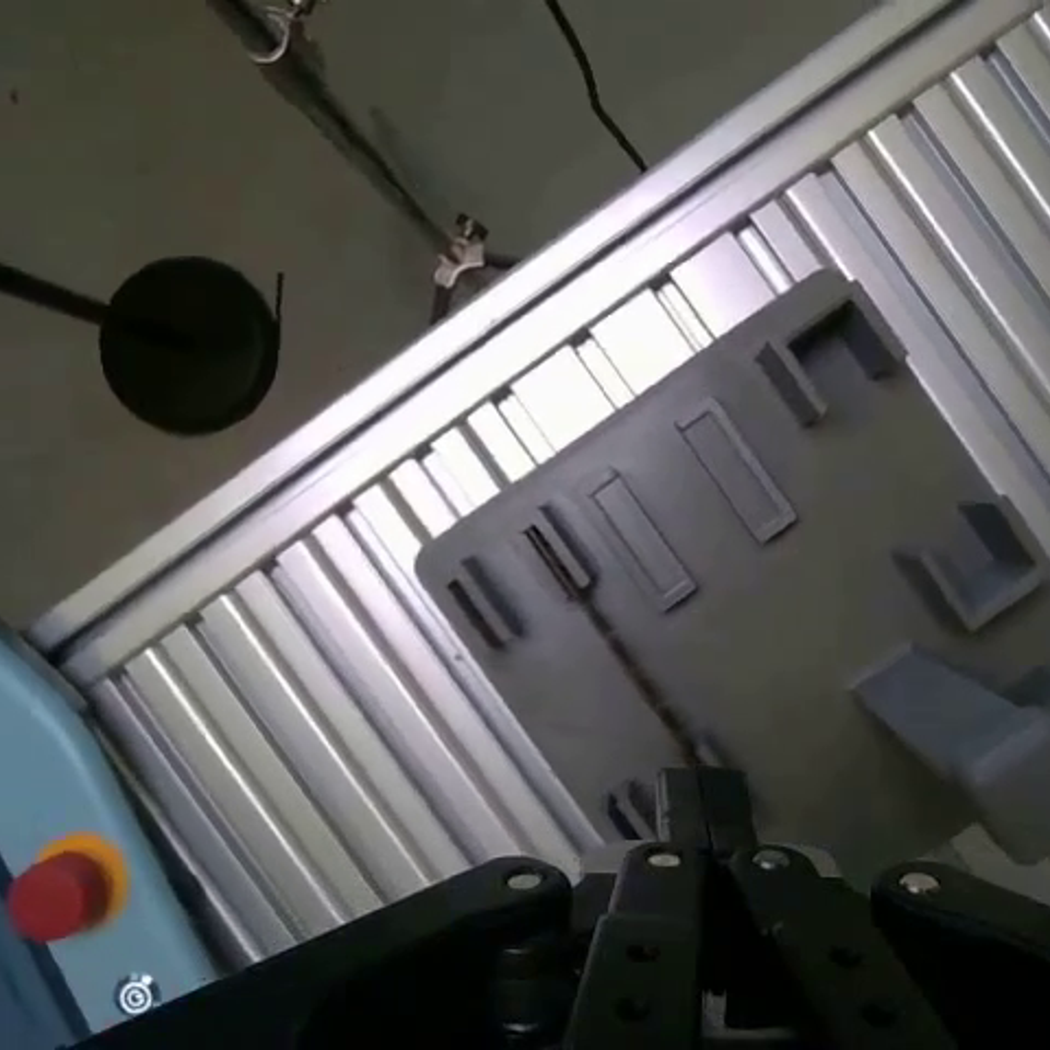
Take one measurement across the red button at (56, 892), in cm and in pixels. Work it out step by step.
Real size ≈ 2.8 cm
Edge pixels: (45, 861), (73, 935)
Size in the image = √((73 - 45)² + (935 - 861)²) = 79 px
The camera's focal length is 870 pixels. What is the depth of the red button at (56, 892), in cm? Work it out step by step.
Distance = focal length × real size / size in the image = 870 × 2.8 / 79 = 30.8 cm
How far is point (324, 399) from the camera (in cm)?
117.1
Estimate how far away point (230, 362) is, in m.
1.153
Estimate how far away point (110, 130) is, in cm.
117.7
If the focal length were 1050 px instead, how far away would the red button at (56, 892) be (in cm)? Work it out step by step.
Distance = focal length × real size / size in the image = 1050 × 2.8 / 79 = 37.2 cm
